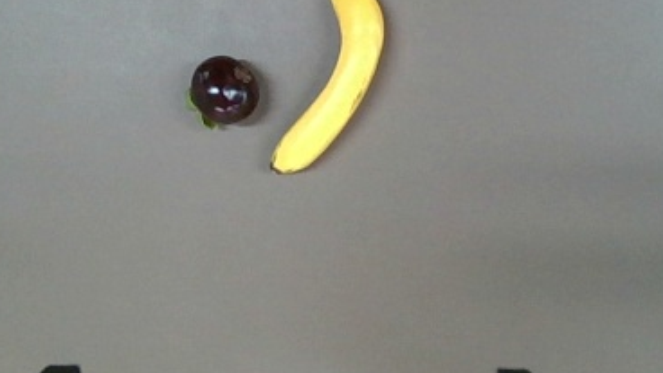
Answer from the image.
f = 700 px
Question: How far does the camera sit from the banana @ (323, 119)? Report lengths in cm. Just the number.
Answer: 60.5

Question: Find the true width of the dark maroon fruit @ (224, 83). Report lengths in cm. Just the number.
Answer: 5.9

Question: Now find how far the dark maroon fruit @ (224, 83) is from the banana @ (323, 119). Report lengths in cm. Just the number.
Answer: 9.0

